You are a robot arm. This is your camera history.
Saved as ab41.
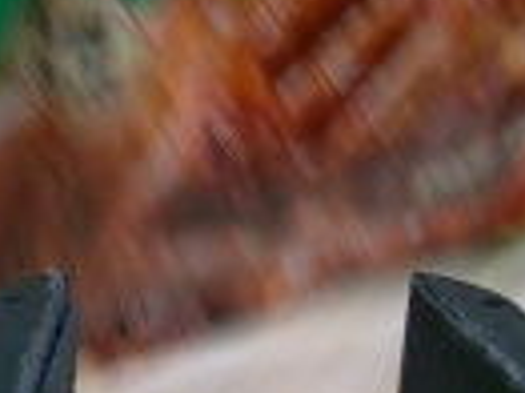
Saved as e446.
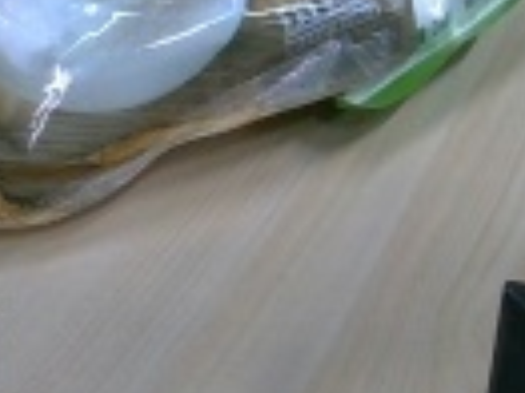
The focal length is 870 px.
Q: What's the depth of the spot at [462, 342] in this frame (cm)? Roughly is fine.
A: 22 centimetres
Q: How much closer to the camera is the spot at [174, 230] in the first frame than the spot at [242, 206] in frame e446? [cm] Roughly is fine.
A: 7 centimetres
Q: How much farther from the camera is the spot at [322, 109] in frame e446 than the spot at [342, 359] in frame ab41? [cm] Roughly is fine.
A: 6 centimetres
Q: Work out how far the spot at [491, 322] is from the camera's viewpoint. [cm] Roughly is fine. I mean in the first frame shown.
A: 9 centimetres
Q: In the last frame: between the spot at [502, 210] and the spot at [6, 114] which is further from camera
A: The spot at [502, 210]
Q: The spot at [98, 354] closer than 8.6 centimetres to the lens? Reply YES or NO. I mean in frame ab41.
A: NO
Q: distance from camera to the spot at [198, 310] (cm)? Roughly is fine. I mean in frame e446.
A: 22 centimetres
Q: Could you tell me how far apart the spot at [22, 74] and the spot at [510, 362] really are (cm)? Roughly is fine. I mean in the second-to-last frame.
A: 10 centimetres
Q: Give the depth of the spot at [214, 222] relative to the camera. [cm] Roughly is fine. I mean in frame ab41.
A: 18 centimetres
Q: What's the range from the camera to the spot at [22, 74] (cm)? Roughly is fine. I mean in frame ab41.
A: 15 centimetres
